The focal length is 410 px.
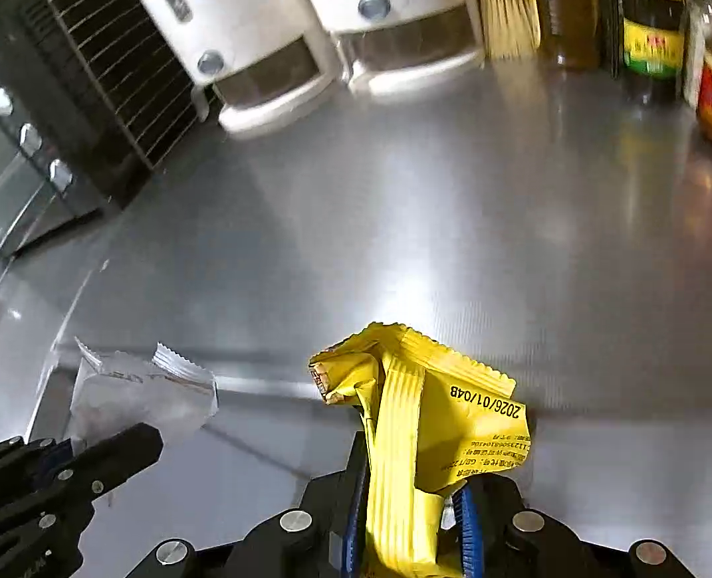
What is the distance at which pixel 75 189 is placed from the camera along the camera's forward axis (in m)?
0.409

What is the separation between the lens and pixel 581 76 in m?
0.290

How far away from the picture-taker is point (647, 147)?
214 millimetres

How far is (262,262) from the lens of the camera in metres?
0.263

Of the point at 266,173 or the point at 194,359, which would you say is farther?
the point at 266,173

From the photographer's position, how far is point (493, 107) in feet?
0.953

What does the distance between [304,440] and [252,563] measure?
0.392ft

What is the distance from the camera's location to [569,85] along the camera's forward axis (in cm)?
28.4

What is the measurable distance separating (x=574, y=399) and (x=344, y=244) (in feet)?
0.508

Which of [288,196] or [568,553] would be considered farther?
[288,196]

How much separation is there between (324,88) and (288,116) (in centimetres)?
5.6

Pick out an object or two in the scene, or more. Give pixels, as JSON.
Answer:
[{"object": "crumpled yellow wrapper", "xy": [427, 432]}]

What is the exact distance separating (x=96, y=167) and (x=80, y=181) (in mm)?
26

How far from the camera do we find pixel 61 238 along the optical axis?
507 mm

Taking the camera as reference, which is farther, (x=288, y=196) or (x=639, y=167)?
(x=288, y=196)

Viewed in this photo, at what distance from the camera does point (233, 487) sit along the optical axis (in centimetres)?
18.1

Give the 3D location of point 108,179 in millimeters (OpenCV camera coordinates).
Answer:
(-298, -140, 415)

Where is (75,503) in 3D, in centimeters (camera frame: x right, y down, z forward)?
(-9.5, 6.5, 9.7)
